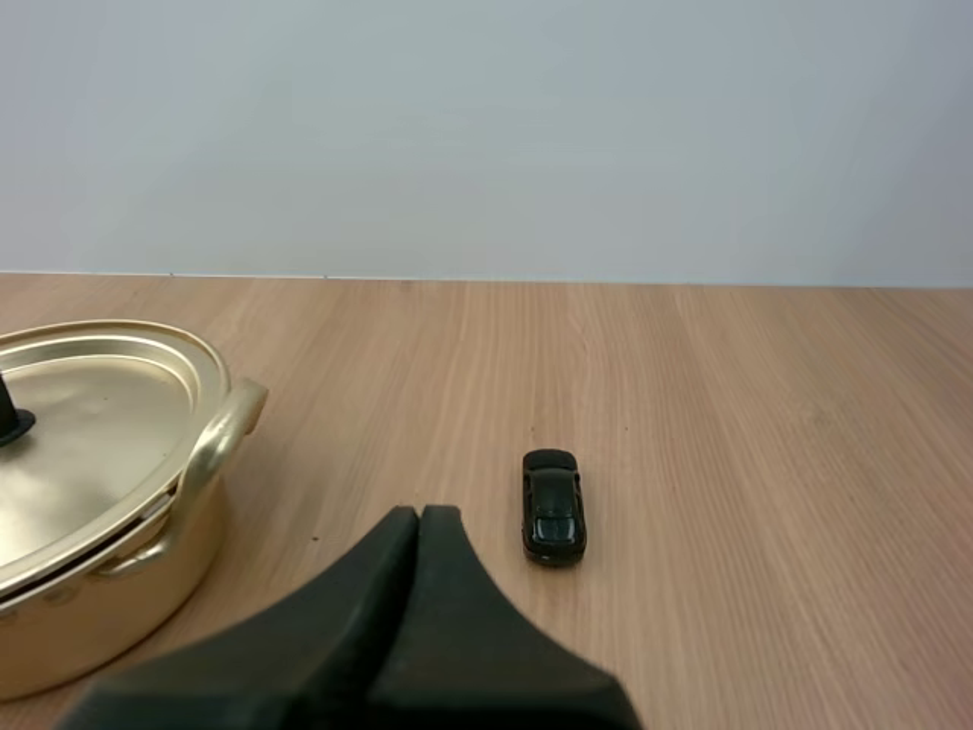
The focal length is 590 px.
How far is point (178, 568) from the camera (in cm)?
23.0
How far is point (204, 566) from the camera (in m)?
0.252
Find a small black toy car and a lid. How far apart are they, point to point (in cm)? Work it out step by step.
Small black toy car: at (555, 533), depth ≈ 25.1 cm
Lid: at (113, 402), depth ≈ 25.1 cm
Offset across the image ≈ 19.8 cm
Depth offset = 25.1 - 25.1 = 0.0 cm
Straight-line distance = √(offset across the image² + depth offset²) = √(19.8² + 0.0²) = 19.8 cm
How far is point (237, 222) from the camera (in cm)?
47.6
